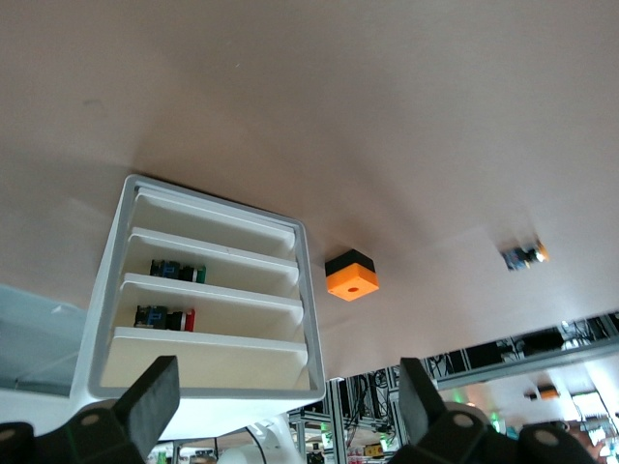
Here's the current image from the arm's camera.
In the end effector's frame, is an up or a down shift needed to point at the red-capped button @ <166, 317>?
down
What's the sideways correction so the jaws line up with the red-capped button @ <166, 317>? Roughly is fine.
left: 19 cm
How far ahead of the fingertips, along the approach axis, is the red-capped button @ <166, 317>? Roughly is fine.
35 cm
